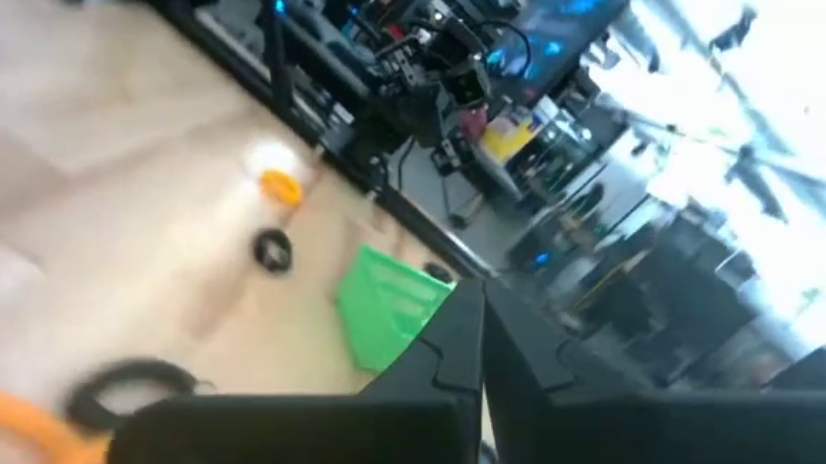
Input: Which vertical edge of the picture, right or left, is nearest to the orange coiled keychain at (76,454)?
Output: left
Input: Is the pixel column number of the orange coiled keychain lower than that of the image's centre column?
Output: yes
